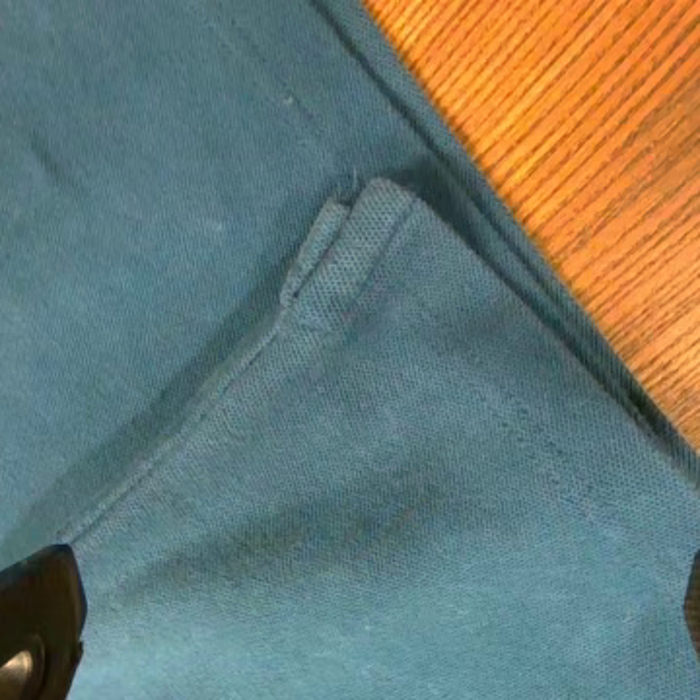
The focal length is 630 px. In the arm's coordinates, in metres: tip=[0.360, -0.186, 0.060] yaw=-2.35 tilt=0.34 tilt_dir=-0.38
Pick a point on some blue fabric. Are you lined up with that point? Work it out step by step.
Blue fabric: pixel (191, 339)
Spot straight below the gripper: (435, 453)
Offset right in the picture ≈ -0.066 m
Offset up in the picture ≈ 0.028 m
Picture right, in the arm's axes = (cos(yaw), sin(yaw)) = (cos(-2.35), sin(-2.35)) = (-0.703, -0.711)
Picture up, in the arm's axes = (-sin(yaw), cos(yaw)) = (0.711, -0.703)
Move = offset right * picture right + offset up * picture up = -0.066 * (-0.703, -0.711) + 0.028 * (0.711, -0.703) = (0.066, 0.027) m
New position = tip + move = (0.360, -0.186) + (0.066, 0.027) = (0.426, -0.159) m
Length of the move = sqrt(0.066^2 + 0.027^2) = 0.071 m
Lined up (within 0.02 m)? 0.071 >= 0.02, so no
